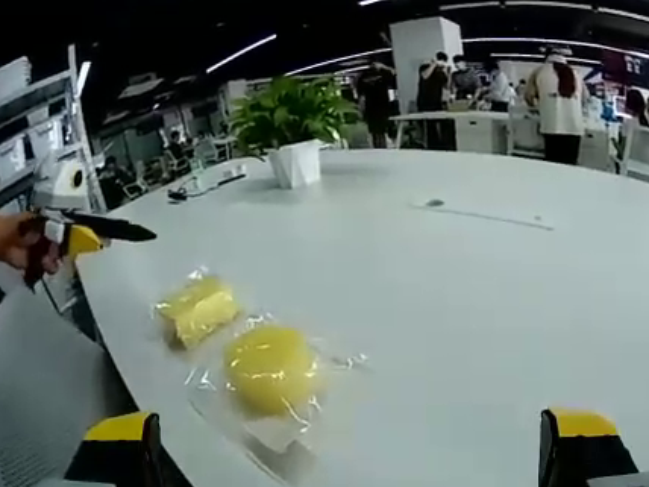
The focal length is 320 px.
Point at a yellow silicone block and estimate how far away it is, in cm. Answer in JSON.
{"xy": [269, 361], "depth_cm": 24.7}
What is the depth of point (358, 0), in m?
3.279
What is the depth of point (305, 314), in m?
0.364
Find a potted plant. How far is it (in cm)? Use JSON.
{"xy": [282, 123], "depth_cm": 74.5}
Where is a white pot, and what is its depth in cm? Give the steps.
Position in the image: (296, 164)
Endpoints: (273, 171), (319, 160)
Size in pixels = sqrt((319 - 273)^2 + (171 - 160)^2) = 47 px
Real size: about 13.5 cm
Depth = focal length * real size / size in pixels = 320 * 13.5 / 47 = 91.9 cm
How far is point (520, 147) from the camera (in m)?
2.676
